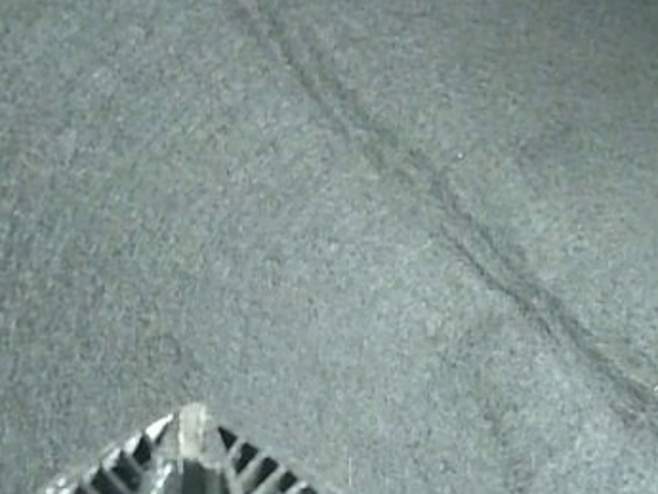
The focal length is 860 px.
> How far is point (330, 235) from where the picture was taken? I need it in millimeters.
228 mm
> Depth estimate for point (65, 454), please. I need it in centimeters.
18.0 cm
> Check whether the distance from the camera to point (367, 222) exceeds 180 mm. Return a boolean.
True
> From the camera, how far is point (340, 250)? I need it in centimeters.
22.6 cm
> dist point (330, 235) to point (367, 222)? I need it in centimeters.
1.1 cm
